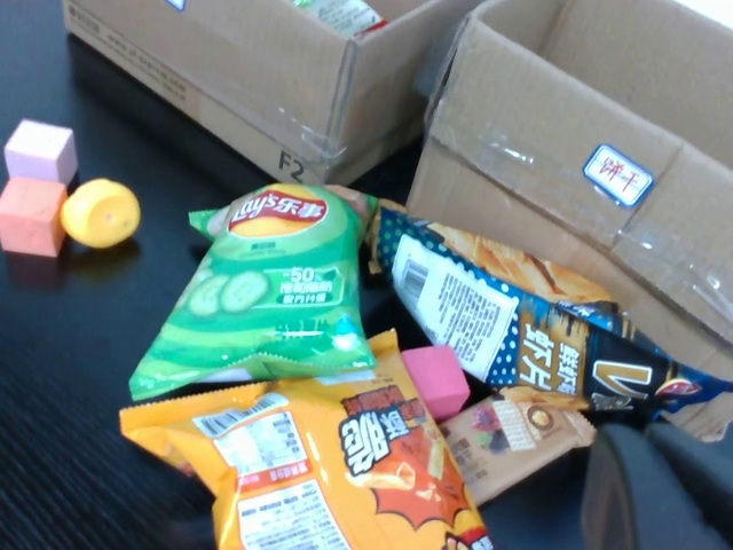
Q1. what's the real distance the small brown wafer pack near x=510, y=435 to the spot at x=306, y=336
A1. roughly 16.0 cm

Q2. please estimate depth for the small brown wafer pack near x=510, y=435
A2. Maybe 44.9 cm.

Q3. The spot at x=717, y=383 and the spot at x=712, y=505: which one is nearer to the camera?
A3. Looks like the spot at x=712, y=505.

